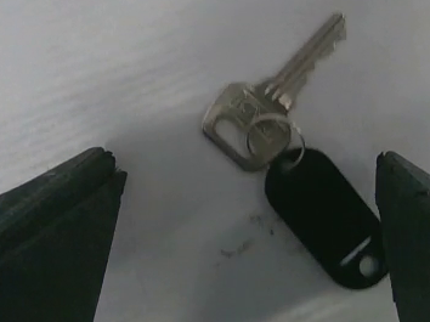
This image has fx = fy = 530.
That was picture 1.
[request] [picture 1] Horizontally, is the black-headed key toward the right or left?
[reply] Right.
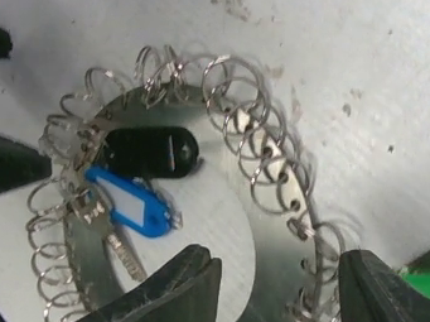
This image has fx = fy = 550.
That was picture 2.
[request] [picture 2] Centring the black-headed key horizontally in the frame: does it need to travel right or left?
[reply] Right.
